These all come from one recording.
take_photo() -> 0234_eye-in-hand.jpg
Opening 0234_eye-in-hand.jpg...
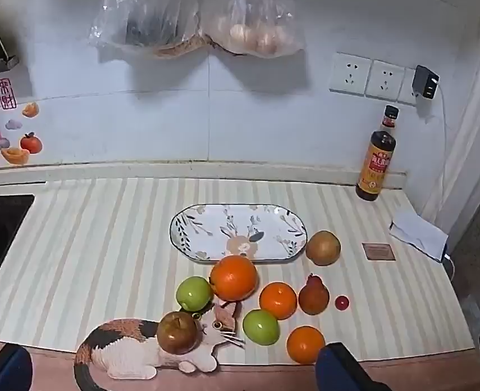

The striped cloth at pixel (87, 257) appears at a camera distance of 63.6 cm.
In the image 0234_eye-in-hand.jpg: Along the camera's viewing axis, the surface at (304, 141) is 82.6 cm out.
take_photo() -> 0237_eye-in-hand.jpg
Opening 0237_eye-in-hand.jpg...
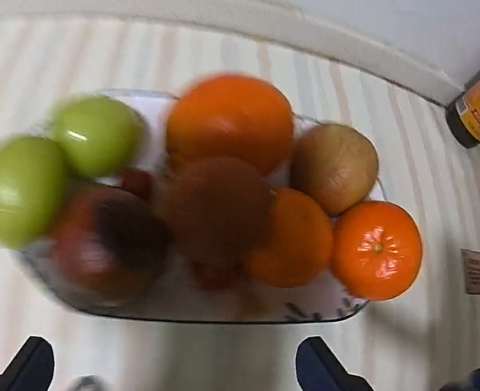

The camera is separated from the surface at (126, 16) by 30.7 cm.
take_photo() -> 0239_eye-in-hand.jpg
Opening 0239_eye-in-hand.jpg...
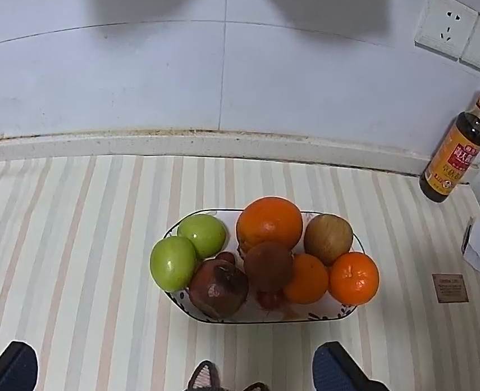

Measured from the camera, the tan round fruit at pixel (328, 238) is 42.0 cm away.
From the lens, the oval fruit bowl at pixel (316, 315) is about 39.7 cm away.
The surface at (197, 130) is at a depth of 54.3 cm.
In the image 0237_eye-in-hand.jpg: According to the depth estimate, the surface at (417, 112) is 39.1 cm from the camera.
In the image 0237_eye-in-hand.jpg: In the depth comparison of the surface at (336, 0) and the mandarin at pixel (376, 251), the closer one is the mandarin at pixel (376, 251).
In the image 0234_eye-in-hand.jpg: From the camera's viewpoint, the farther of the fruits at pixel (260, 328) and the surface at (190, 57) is the surface at (190, 57).
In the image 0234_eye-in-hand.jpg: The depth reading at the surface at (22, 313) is 51.1 cm.
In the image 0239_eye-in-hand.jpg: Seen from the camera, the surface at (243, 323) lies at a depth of 37.5 cm.
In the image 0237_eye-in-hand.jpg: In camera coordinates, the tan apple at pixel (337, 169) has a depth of 21.9 cm.
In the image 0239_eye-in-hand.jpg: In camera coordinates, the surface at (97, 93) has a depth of 46.4 cm.
